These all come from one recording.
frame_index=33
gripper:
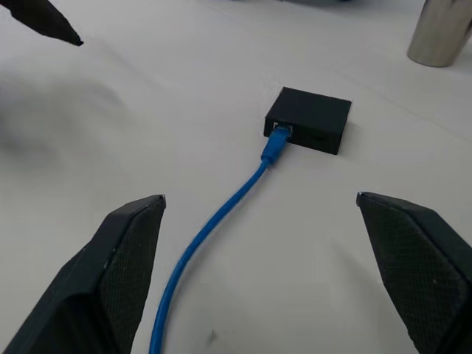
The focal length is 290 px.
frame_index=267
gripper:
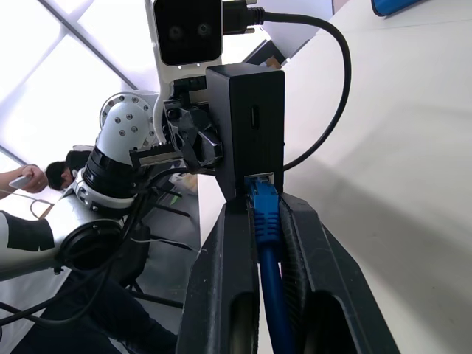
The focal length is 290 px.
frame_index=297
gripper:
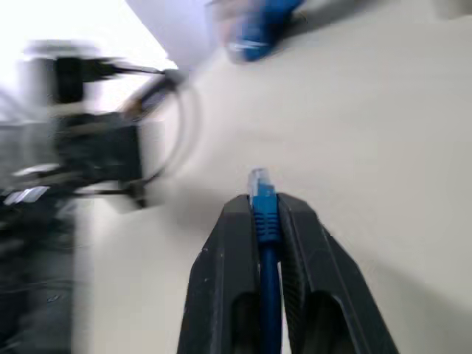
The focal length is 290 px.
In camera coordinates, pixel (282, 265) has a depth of 2.9 inches.
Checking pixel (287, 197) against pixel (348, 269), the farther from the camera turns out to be pixel (287, 197).
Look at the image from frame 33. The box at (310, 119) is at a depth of 8.3 inches.
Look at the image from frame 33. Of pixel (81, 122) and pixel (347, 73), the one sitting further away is pixel (347, 73).
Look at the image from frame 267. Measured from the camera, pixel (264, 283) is 2.9 inches away.
